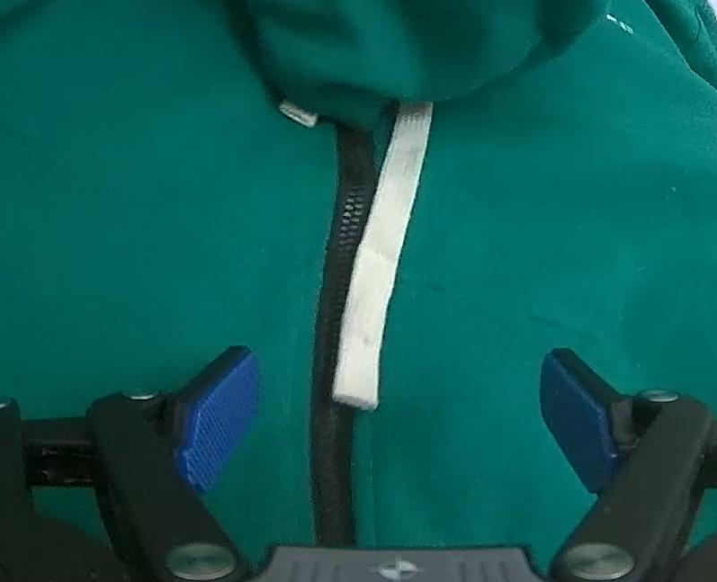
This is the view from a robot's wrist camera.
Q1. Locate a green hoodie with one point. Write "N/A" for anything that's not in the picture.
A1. x=43, y=181

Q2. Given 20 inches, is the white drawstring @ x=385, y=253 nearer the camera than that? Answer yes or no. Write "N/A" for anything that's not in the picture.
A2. yes

